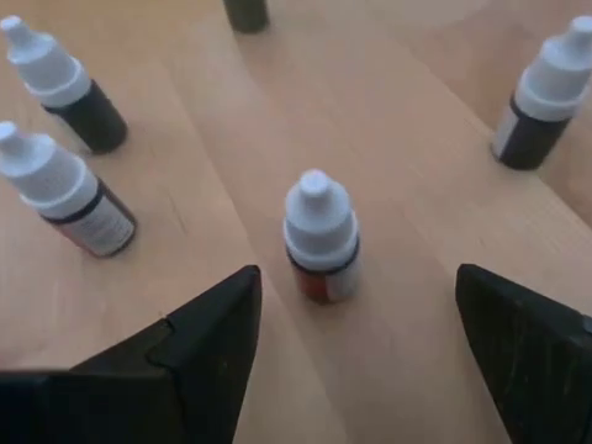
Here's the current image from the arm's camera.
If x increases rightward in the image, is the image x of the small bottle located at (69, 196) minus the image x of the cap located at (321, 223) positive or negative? negative
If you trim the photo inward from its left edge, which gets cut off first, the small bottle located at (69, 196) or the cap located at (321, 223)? the small bottle
